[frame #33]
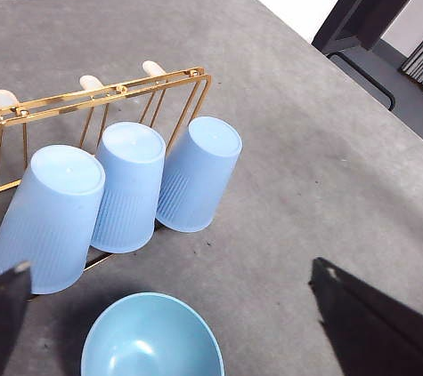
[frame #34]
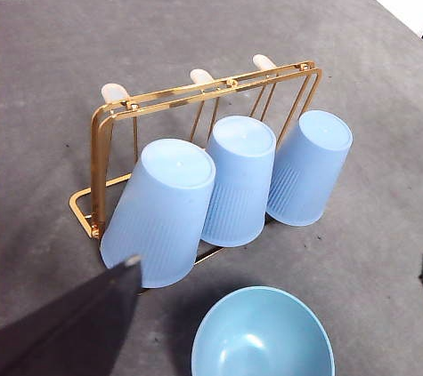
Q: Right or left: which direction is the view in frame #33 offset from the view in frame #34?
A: right
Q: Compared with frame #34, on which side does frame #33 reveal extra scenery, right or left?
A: right
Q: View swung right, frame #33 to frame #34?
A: no
